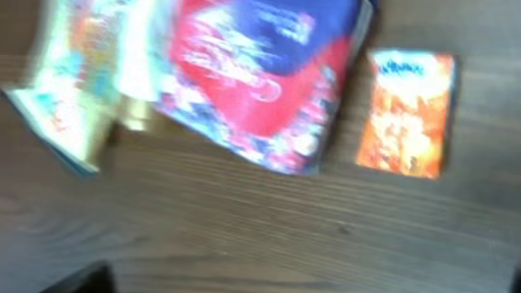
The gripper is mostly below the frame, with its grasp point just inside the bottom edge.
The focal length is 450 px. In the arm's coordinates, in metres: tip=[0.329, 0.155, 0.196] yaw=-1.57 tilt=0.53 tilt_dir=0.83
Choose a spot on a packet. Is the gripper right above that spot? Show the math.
Packet: pixel (404, 133)
Going straight down, the gripper lands at: (436, 161)
Error right in the image ≈ -0.018 m
Error up in the image ≈ 0.016 m
Image right, in the arm's axes = (cos(yaw), sin(yaw)) = (cos(-1.57), sin(-1.57)) = (0.001, -1.000)
Image up, in the arm's axes = (-sin(yaw), cos(yaw)) = (1.000, 0.001)
Move = error right · image right + error up · image up = -0.018 · (0.001, -1.000) + 0.016 · (1.000, 0.001) = (0.016, 0.018) m
Target = tip + move = (0.329, 0.155) + (0.016, 0.018) = (0.345, 0.173) m
Distance to move = √(0.016² + 0.018²) = 0.024 m
Lined up (within 0.02 m)? 0.024 ≥ 0.02, so no
